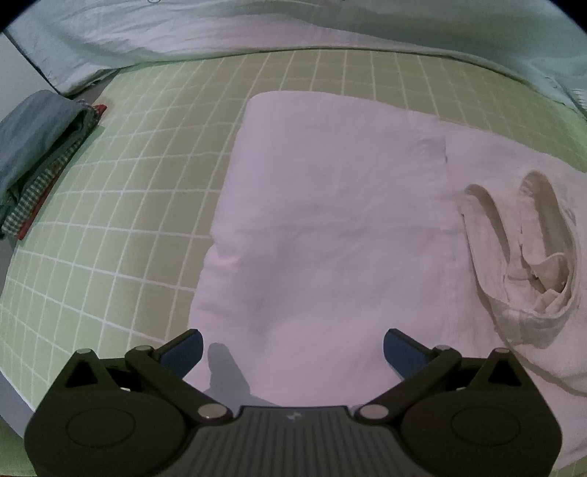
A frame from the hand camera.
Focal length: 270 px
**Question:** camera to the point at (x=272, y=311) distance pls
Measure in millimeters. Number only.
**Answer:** 177

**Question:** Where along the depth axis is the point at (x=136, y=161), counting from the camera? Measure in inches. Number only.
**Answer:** 11.0

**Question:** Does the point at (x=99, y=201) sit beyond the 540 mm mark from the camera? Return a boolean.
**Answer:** false

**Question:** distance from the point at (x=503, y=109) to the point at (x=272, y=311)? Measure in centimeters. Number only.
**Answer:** 41.1

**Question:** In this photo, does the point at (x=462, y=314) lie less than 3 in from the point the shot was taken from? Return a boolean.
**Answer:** false

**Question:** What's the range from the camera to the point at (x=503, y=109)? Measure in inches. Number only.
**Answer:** 10.3

